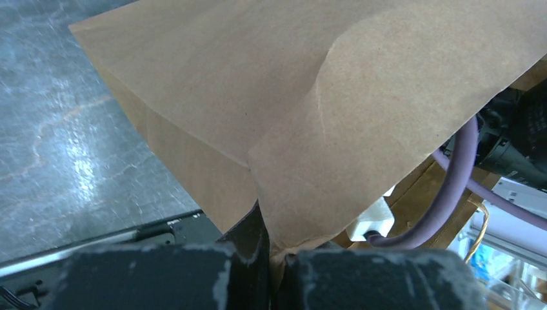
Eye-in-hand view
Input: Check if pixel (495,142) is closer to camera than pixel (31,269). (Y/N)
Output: Y
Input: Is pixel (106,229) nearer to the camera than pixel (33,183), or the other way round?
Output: pixel (33,183)
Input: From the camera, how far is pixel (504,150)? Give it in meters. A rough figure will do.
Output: 0.17
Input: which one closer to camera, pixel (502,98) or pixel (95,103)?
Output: pixel (502,98)
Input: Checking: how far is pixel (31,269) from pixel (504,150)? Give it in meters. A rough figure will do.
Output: 0.46
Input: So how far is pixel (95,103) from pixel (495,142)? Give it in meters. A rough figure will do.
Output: 0.37
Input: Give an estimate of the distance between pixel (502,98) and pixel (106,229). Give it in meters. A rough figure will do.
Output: 0.41
